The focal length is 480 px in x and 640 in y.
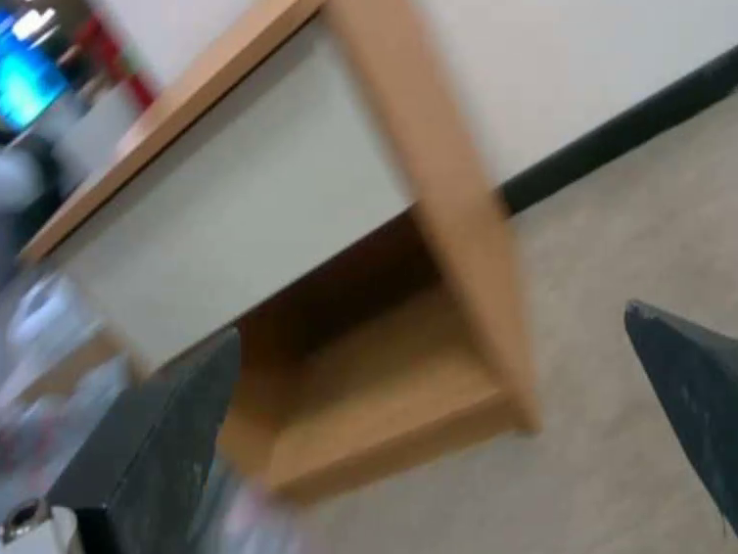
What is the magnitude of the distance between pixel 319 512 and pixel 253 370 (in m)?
0.19

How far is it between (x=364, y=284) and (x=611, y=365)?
42.0 centimetres

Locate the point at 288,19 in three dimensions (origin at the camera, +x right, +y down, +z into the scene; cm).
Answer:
(-6.0, -14.6, 36.5)

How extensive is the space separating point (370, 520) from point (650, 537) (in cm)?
34.1

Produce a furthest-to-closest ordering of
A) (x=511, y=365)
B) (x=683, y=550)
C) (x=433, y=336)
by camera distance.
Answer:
1. (x=433, y=336)
2. (x=511, y=365)
3. (x=683, y=550)

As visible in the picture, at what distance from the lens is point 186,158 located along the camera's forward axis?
452 millimetres

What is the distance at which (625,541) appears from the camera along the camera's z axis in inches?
17.84

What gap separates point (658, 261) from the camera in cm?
61.9

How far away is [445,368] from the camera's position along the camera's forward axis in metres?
0.62

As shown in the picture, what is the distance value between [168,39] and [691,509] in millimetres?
817

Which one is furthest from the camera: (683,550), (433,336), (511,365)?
(433,336)

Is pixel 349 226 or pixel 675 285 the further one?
pixel 675 285

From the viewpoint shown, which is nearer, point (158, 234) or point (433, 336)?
point (158, 234)

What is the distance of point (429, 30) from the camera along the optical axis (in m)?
0.70

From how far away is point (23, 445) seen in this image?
0.87 m

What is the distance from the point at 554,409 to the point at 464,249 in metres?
0.21

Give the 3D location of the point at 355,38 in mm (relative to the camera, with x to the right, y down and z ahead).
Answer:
(-10, -146, 393)

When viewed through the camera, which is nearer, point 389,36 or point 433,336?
point 389,36

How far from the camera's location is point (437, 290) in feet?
2.39

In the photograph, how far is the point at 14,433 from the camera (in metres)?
0.86

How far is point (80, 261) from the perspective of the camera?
0.53 meters

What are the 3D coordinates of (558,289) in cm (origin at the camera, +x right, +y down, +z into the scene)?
(28.1, 1.4, 69.3)

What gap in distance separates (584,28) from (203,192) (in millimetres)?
557
